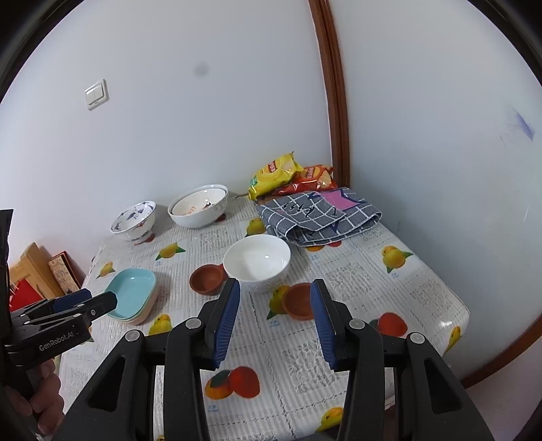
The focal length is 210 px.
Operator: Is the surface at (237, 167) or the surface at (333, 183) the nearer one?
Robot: the surface at (333, 183)
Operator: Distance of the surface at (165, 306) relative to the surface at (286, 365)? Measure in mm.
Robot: 268 millimeters
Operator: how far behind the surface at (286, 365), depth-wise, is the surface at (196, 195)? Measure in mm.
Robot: 403 millimeters
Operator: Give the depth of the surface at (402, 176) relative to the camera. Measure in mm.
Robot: 493 millimeters
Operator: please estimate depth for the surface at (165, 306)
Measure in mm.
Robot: 365 millimeters
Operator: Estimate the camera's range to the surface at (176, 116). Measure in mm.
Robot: 540 millimeters
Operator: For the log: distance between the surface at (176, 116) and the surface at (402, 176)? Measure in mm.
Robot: 706 millimeters
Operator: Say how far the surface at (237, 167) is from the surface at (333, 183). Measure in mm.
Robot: 330 millimeters
